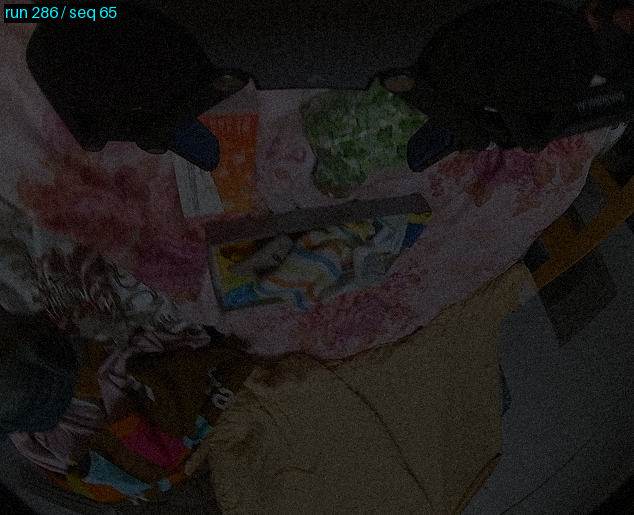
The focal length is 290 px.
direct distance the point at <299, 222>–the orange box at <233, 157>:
147 millimeters.
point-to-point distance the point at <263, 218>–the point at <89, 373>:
431 millimeters.
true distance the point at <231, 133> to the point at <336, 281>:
253 millimeters.
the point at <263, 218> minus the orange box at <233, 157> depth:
120 millimeters.
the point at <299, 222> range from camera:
379 millimeters.
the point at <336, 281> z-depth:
408 millimeters.
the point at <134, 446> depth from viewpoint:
361 millimeters.
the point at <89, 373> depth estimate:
371 millimeters.
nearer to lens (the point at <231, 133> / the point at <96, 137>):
The point at <96, 137>.
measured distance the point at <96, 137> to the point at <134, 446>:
567 millimeters.
